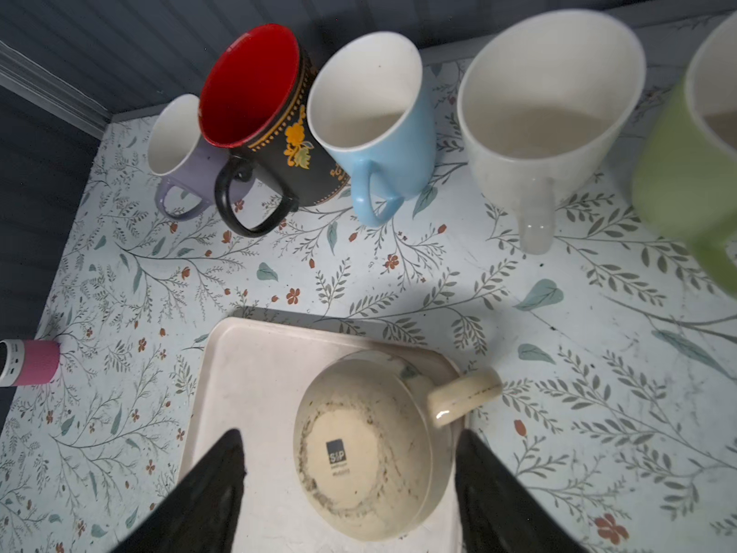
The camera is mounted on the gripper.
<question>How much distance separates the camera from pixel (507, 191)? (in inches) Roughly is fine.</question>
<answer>It's about 7 in away.</answer>
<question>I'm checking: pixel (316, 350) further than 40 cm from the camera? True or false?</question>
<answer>false</answer>
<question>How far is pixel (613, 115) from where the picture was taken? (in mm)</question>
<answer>169 mm, roughly.</answer>
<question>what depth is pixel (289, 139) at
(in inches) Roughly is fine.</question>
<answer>About 9 in.</answer>
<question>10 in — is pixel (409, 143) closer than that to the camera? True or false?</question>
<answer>true</answer>
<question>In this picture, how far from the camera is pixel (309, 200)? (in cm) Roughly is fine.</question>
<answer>Roughly 31 cm from the viewpoint.</answer>
